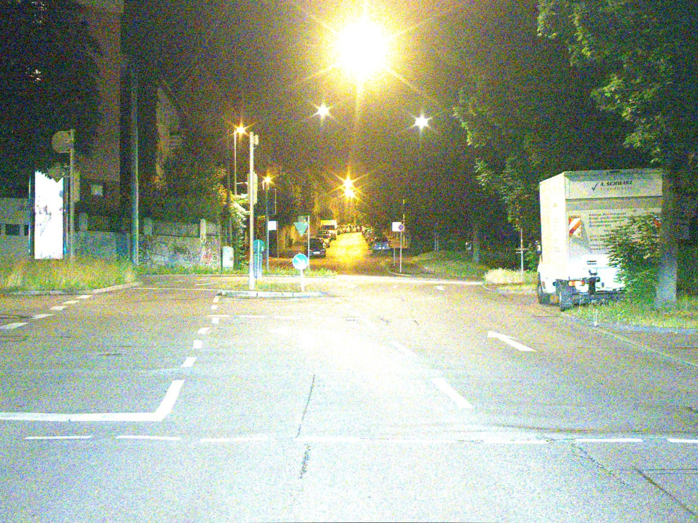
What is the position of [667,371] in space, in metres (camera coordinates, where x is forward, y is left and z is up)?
(18.02, -3.85, -1.33)

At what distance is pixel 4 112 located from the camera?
158ft

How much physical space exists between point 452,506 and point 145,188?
61.0 m

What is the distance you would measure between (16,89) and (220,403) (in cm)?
3687

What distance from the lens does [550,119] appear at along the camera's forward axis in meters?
42.0

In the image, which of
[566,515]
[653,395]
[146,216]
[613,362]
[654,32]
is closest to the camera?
[566,515]

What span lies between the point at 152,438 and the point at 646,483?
3.95 metres

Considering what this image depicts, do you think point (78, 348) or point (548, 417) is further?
point (78, 348)

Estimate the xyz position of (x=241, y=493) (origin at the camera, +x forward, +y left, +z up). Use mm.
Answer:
(9182, 661, -1412)

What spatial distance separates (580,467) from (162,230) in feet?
199

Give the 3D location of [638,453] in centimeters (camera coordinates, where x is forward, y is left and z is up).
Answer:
(1096, -213, -140)

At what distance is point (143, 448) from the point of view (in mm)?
10954

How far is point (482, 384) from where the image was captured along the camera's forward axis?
1641 cm

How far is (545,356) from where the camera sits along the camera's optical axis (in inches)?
796

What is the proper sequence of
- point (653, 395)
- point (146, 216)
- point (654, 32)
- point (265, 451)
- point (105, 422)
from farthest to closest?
point (146, 216)
point (654, 32)
point (653, 395)
point (105, 422)
point (265, 451)

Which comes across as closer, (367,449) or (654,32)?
(367,449)

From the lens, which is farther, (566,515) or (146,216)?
(146,216)

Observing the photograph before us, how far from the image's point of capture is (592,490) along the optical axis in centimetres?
927

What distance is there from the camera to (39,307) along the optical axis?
101 ft

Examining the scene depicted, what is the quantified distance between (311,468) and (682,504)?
2.61 m

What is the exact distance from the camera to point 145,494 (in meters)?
9.03

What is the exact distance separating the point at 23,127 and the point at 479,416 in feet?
123

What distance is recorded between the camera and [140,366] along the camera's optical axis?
18008 mm
